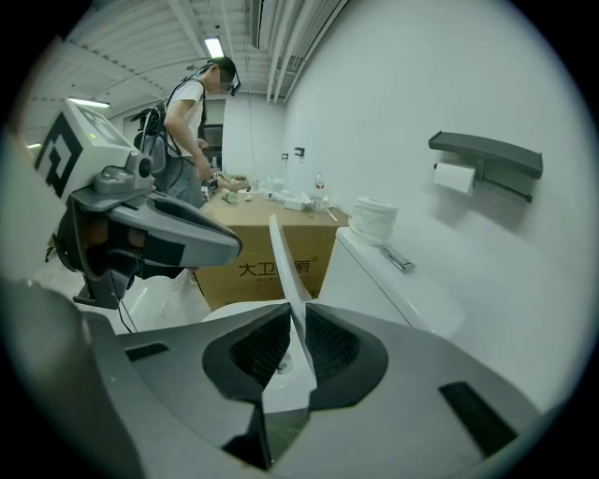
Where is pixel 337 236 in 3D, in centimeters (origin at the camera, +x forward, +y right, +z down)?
(40.4, 10.9, 0.0)

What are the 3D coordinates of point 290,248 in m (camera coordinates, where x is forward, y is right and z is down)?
(0.628, -0.042, 0.055)

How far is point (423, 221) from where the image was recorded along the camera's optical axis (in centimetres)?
37.8

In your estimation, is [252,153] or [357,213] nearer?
[357,213]

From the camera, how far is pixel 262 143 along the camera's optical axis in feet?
9.961

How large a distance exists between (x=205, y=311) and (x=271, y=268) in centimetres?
62.3

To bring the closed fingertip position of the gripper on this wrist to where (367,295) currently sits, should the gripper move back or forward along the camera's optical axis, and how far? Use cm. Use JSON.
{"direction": "forward", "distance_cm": 16.3}

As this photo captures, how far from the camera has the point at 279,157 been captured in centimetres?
324.9

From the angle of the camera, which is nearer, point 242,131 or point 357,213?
point 357,213

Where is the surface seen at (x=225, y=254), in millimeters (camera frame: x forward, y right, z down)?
(110, -63, 15)

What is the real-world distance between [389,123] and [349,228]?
1.603 ft

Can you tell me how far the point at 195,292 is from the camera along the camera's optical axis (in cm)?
88.9

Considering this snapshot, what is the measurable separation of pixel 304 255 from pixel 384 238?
408 mm

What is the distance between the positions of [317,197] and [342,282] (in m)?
0.662

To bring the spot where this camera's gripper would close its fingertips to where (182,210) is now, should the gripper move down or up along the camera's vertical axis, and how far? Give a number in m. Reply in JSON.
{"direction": "up", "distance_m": 0.079}

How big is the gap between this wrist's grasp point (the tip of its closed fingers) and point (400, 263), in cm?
25.2

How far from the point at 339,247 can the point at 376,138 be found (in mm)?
538

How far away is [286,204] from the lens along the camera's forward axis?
31.57 inches

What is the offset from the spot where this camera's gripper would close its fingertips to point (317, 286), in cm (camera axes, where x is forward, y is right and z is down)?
(66.8, 10.8, 23.6)

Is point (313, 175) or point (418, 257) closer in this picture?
point (418, 257)

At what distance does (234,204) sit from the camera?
0.752 m

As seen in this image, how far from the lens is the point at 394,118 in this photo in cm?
39.2

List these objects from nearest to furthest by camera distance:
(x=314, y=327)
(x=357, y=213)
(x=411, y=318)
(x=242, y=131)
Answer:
(x=314, y=327), (x=411, y=318), (x=357, y=213), (x=242, y=131)

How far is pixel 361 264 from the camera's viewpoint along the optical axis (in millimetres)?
296

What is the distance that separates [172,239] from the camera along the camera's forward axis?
0.251 feet

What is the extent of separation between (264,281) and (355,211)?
542 mm

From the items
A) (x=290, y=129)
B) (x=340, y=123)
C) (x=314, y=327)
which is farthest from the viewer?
(x=290, y=129)
